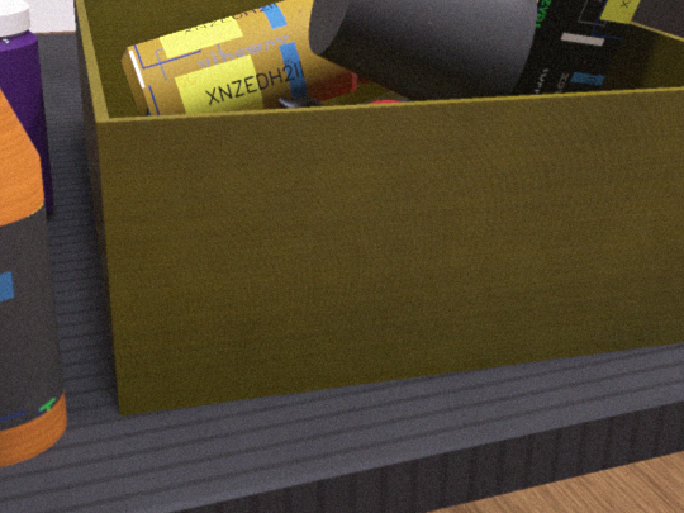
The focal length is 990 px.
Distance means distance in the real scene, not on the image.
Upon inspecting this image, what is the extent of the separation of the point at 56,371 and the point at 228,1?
430mm

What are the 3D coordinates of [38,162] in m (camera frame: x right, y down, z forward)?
(-0.105, -0.033, 0.342)

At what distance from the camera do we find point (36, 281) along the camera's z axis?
347 mm

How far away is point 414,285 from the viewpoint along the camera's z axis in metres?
0.405

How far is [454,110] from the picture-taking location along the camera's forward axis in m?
0.379

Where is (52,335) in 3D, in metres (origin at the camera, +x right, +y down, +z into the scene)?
(-0.106, 0.029, 0.363)

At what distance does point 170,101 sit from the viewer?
538 millimetres

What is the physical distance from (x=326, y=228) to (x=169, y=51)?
8.18 inches

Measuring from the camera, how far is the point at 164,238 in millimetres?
368

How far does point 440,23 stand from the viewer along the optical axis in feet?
1.439

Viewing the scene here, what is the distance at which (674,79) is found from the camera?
51.0 centimetres

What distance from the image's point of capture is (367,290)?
0.400 m

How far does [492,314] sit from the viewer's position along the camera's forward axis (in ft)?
1.382

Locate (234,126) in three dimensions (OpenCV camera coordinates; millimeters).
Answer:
(-39, -48, 358)
